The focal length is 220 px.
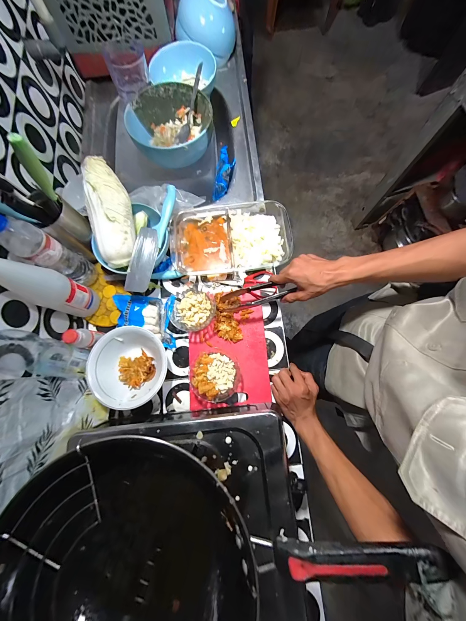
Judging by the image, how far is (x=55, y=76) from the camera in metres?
0.53

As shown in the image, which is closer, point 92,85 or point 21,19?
point 21,19

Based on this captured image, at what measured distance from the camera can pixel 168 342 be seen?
1.657ft

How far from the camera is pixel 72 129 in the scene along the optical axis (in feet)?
1.89

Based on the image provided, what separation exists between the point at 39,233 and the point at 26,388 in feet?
0.93

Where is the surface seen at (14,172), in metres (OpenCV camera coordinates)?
(-0.410, -0.259, 0.406)

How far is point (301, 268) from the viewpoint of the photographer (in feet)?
1.29

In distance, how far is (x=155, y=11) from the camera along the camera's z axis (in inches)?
20.43

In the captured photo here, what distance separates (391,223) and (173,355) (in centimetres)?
136.2

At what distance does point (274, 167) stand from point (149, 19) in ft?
3.70

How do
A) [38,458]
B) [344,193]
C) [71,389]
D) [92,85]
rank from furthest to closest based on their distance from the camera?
[344,193]
[92,85]
[71,389]
[38,458]

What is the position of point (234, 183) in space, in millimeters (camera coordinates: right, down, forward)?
(4, -349, 596)

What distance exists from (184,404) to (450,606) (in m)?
0.43

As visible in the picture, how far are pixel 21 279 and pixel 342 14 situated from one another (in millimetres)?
2730

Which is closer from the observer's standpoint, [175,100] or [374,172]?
[175,100]

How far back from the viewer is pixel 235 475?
1.319 feet

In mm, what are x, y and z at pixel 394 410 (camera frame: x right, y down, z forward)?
(194, 121, 260)

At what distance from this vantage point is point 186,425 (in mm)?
380

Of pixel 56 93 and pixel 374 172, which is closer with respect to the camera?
pixel 56 93

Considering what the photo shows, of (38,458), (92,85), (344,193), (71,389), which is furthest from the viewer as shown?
(344,193)

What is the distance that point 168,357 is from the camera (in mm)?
518

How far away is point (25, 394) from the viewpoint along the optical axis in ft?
1.31

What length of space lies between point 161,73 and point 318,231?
114.9cm
